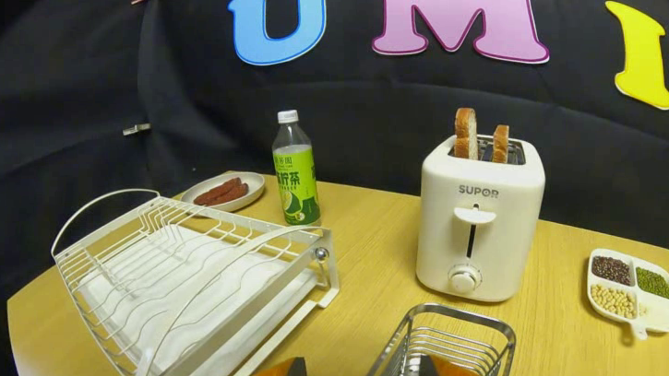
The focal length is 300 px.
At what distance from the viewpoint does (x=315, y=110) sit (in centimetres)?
70.1

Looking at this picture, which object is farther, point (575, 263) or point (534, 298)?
point (575, 263)

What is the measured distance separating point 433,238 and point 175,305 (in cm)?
31.4

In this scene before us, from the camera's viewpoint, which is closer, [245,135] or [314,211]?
[314,211]

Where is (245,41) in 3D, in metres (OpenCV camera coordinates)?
(-0.247, -0.470, 0.707)

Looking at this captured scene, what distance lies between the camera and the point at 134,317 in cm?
28.5

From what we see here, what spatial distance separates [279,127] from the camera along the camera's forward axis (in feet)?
2.526

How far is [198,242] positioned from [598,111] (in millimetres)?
776

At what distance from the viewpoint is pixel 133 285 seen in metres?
0.350

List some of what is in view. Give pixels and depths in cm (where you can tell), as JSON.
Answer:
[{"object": "white wire dish rack", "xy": [188, 284]}, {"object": "white toaster", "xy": [477, 219], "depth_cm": 23.1}, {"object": "small shiny metal wire basket", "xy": [447, 349]}]

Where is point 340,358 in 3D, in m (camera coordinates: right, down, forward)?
(0.002, 0.179, 0.237)

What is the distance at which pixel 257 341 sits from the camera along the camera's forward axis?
24.2 cm

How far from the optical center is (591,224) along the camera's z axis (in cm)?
47.4

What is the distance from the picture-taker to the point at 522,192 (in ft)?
0.729

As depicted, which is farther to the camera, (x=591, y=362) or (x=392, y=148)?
(x=392, y=148)

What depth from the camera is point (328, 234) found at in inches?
11.95

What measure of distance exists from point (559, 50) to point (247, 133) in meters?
0.796

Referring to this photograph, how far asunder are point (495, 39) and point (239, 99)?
655 millimetres
